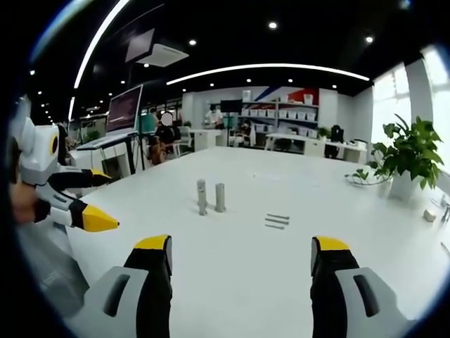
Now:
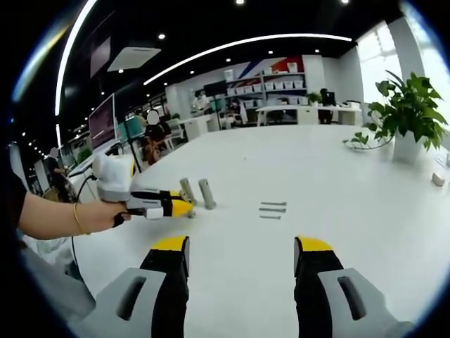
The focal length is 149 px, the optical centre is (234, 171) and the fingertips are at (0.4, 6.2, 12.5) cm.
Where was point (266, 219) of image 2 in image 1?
[270, 228]
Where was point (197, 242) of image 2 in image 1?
[205, 238]
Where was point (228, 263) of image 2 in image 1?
[234, 259]
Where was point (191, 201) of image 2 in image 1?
[205, 200]
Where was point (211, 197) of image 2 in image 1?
[223, 201]
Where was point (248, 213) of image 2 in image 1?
[254, 221]
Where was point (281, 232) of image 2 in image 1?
[284, 241]
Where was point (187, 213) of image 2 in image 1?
[199, 211]
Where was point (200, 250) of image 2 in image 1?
[207, 246]
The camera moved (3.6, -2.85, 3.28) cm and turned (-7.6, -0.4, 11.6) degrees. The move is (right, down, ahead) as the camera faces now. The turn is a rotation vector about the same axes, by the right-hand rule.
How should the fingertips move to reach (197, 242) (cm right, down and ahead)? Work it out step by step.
In image 1: (205, 238)
Lens distortion: too large to triangulate
Depth by eye ≈ 23.2 cm
Right of the camera ≈ -6.4 cm
Down from the camera ≈ 12.2 cm
From the fingertips = (right, down, depth) - fingertips = (-6.4, 12.2, 23.2) - (0.4, 6.2, 12.5) = (-6.8, 6.0, 10.7) cm
Between the fingers? no
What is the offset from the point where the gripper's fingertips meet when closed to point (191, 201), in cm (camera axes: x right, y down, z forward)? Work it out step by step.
In image 1: (205, 200)
Lens distortion: small
With the camera's turn undone = (205, 200) rotated by (7.6, 0.4, -11.6) degrees = (211, 185)
Disparity in x = 211 - 191 = 20 px
Pixels from centre = 211 - 234 = -23 px
Depth = (focal length × move right - pixels from centre × move ahead) / disparity = (149 × 3.6 - (-23) × 3.28) / 20 = (536.4 - (-75.44)) / 20 = 611.84 / 20 = 30.6 cm
Right of the camera ≈ -9.2 cm
Down from the camera ≈ 6.3 cm
From the fingertips = (right, down, depth) - fingertips = (-9.2, 6.3, 30.6) - (0.4, 6.2, 12.5) = (-9.6, 0.1, 18.1) cm
Between the fingers? no
